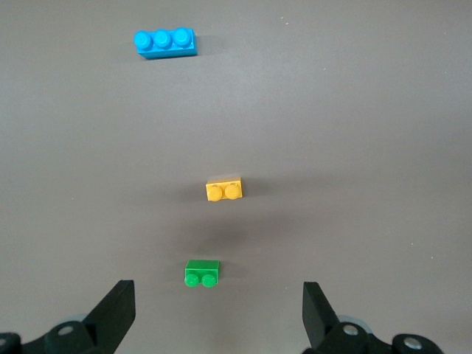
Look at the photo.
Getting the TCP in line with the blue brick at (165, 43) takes 0.106 metres to the left and 0.253 metres up.
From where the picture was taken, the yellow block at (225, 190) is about 0.516 metres away.
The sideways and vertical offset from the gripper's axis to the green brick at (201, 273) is 0.060 metres to the left and 0.149 metres down.
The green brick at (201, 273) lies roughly 0.401 metres from the fingertips.
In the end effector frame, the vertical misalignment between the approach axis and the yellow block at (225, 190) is 0.012 metres up.
